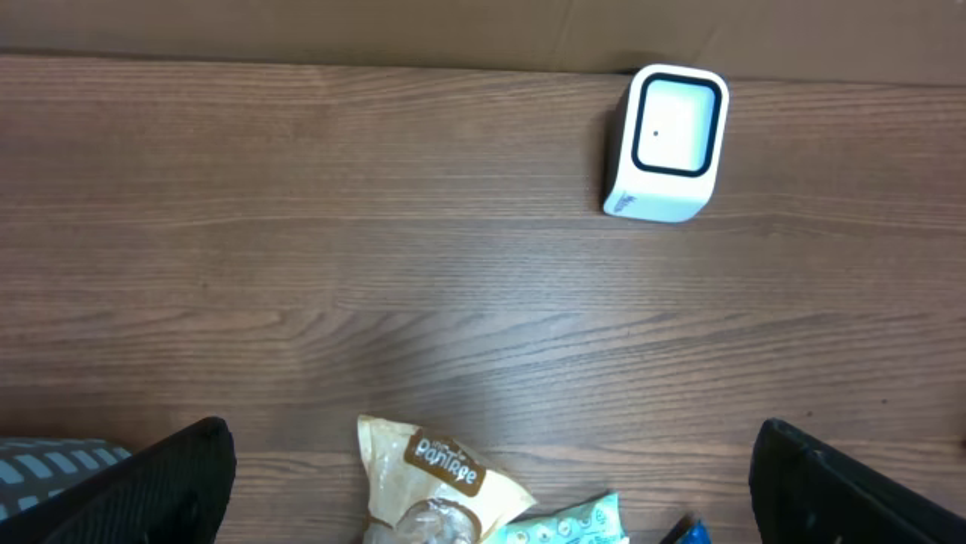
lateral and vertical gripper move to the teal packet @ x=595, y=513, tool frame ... right by 3.6 inches, down by 11.3 inches
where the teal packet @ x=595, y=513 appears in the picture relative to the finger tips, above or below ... below
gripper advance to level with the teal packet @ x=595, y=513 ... 8.2 inches
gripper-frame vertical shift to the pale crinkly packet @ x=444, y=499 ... down by 9.9 inches
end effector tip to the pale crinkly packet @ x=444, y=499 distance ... 12.6 inches
